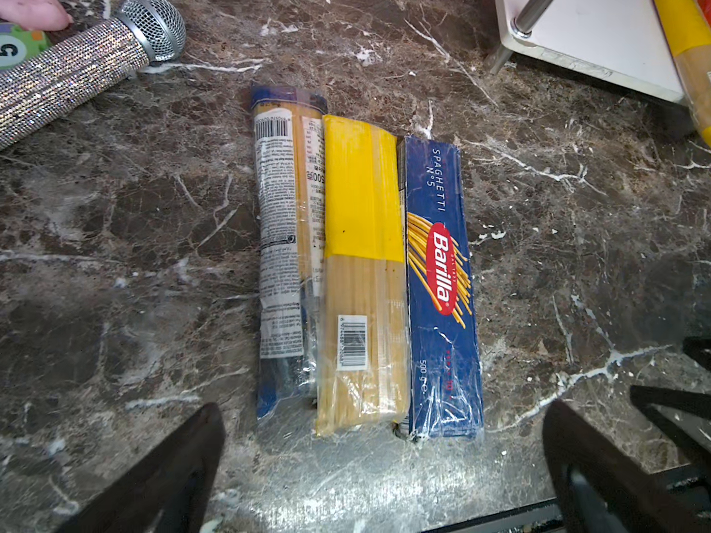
lateral and vertical gripper move to the glittery microphone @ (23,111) (millimetres; count right and up as positive) = [-265, 55]
side offset from the jaws to the Barilla box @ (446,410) (millimetres; use signs: + is right) = 57
fingertips to the glittery microphone along approach axis (millimetres) = 199
